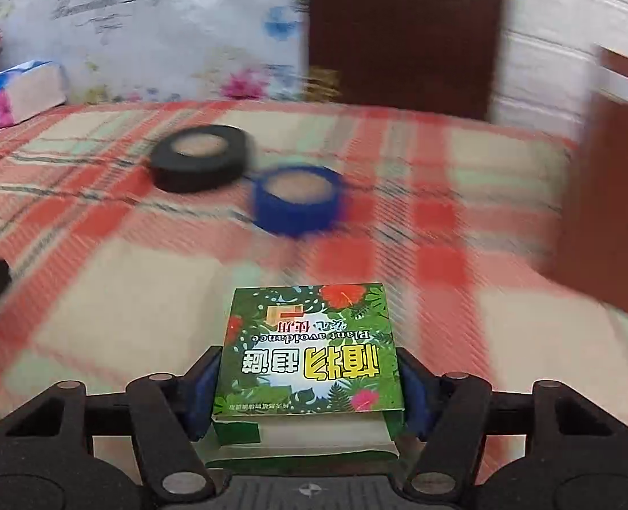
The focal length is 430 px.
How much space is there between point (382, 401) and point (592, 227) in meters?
0.142

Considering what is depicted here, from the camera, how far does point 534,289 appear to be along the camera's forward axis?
198 mm

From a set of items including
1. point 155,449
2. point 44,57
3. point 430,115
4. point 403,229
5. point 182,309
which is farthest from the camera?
point 44,57

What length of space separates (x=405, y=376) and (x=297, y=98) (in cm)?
37.7

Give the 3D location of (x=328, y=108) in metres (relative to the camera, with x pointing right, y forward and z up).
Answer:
(0.014, 0.386, 0.139)

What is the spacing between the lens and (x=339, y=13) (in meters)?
0.373

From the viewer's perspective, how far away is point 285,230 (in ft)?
0.758

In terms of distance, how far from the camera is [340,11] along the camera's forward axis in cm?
37.1

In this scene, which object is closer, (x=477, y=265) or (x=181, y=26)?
(x=477, y=265)

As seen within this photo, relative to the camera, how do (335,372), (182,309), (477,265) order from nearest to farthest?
(335,372) → (182,309) → (477,265)

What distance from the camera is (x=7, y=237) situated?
8.62 inches

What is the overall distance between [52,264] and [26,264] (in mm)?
20

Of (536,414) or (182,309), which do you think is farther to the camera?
(182,309)

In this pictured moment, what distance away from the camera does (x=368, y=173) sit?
29.0 cm

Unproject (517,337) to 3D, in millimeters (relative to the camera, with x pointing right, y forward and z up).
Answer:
(91, 173, -37)

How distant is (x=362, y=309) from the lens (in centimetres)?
13.8

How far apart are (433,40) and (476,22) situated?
5.0cm

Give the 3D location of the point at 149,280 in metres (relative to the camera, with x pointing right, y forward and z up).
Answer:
(-0.081, 0.197, -0.012)

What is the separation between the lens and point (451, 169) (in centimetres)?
29.4

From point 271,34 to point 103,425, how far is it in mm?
412

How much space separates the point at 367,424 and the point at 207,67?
426 millimetres

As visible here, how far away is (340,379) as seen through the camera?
11.6 cm

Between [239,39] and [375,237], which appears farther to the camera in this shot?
[239,39]
